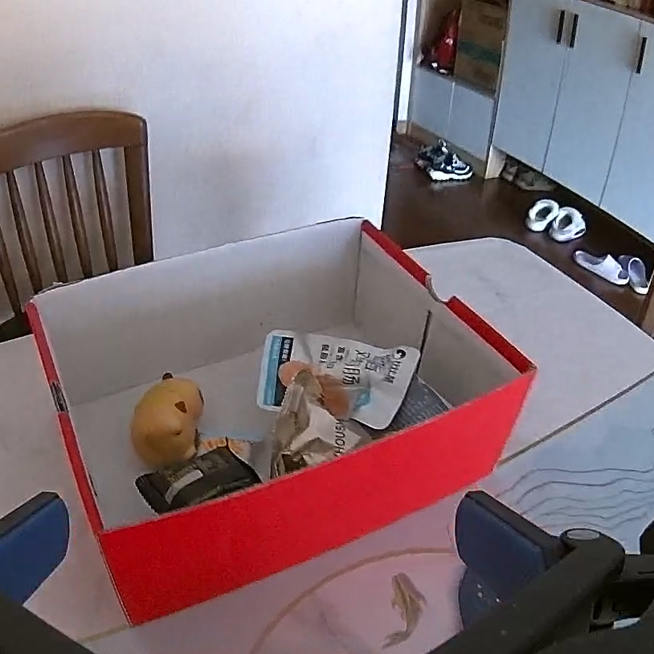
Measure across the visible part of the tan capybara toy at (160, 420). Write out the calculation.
Real span ≈ 4.4 cm
Edges: (132, 416), (196, 427)
Span in the image = sqrt((196 - 132)^2 + (427 - 416)^2) = 65 px
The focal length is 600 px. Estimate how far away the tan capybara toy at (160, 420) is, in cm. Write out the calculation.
Distance = focal length * real span / span in the image = 600 * 4.4 / 65 = 40.6 cm
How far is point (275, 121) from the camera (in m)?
1.199
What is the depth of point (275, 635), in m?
0.328
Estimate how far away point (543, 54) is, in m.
2.047
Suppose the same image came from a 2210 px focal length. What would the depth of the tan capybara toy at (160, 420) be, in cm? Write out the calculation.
Distance = focal length * real span / span in the image = 2210 * 4.4 / 65 = 149.6 cm
